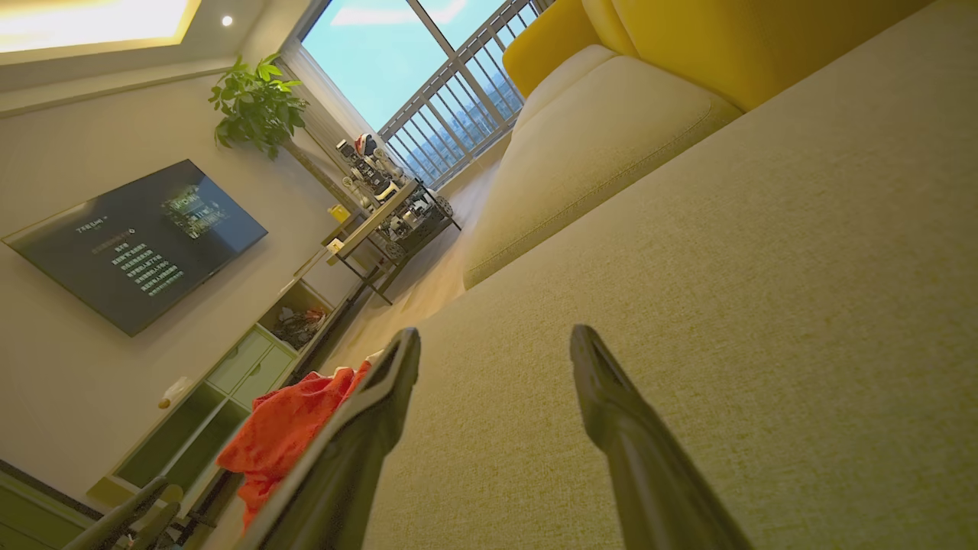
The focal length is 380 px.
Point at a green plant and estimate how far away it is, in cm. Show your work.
Location: (256, 108)
Endpoints: (221, 144), (282, 79)
Span in the image = sqrt((282 - 221)^2 + (144 - 79)^2) = 89 px
Actual span: about 74.8 cm
Depth = focal length * actual span / span in the image = 380 * 74.8 / 89 = 319.4 cm
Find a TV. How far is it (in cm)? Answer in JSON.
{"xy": [137, 245], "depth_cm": 218.0}
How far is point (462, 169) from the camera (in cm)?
408.8
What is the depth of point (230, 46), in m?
3.33
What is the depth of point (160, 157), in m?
2.58
